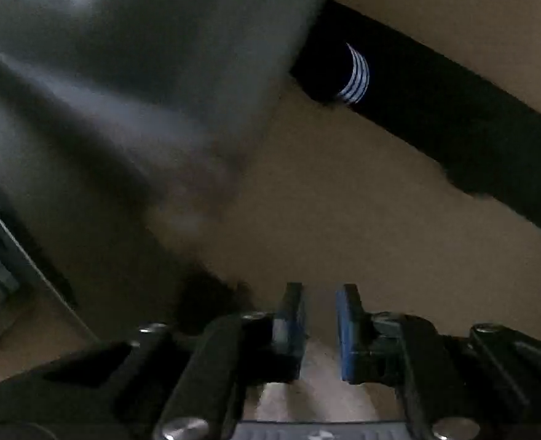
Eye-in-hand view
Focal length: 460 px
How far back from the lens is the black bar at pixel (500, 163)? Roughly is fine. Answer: It's about 32 cm away.
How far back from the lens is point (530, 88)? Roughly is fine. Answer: It's about 29 cm away.
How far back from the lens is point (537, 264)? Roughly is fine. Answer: It's about 34 cm away.
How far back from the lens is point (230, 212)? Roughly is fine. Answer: It's about 49 cm away.
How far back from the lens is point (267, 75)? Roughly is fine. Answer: It's about 23 cm away.
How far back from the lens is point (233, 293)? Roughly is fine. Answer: It's about 51 cm away.
